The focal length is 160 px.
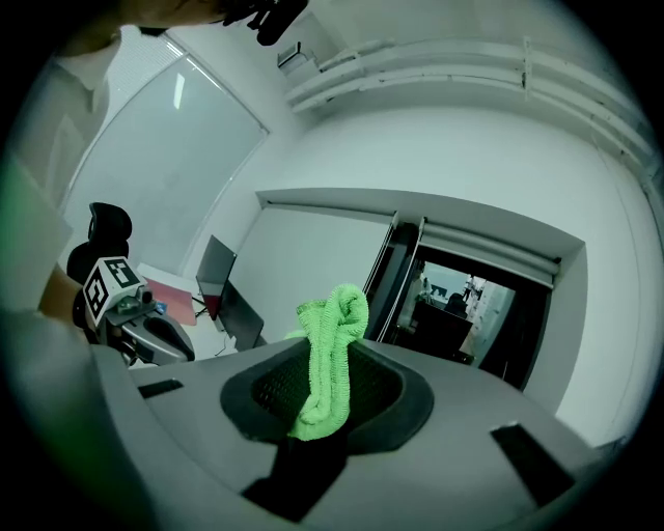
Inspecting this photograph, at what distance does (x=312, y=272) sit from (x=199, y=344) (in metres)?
0.70

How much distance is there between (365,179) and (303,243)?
0.54 m

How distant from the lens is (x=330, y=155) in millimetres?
1032

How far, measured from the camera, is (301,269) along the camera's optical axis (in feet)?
3.08

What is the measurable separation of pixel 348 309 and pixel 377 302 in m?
0.69

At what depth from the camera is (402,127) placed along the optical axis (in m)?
0.82

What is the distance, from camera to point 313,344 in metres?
0.10

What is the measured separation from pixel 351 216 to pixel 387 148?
0.47 metres

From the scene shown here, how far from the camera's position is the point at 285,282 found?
96.0cm

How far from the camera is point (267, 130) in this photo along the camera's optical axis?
1.25 meters

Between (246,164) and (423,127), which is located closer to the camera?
(423,127)

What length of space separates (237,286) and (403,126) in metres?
1.77

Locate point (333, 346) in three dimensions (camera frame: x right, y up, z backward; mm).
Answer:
(1, -57, -96)

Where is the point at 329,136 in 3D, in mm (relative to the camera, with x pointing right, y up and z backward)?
(-25, 1126, -1206)

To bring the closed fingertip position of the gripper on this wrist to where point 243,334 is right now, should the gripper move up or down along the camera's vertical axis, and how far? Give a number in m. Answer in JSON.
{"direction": "down", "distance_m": 0.320}

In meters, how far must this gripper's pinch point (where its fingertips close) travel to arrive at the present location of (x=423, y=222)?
0.77

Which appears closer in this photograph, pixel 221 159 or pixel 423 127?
pixel 423 127

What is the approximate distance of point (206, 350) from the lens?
0.56 meters

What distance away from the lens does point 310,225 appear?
1043 millimetres

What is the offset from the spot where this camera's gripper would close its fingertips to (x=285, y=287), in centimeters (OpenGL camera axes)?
(-28.0, -11.7, -83.8)

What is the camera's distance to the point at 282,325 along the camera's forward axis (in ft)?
2.81

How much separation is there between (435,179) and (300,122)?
69.37 inches

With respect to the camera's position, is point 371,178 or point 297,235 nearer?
point 371,178

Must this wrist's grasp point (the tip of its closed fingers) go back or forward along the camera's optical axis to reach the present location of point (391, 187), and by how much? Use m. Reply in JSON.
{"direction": "forward", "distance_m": 0.546}

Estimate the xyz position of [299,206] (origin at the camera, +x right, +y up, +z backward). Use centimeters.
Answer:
(-25.9, 42.4, -119.1)
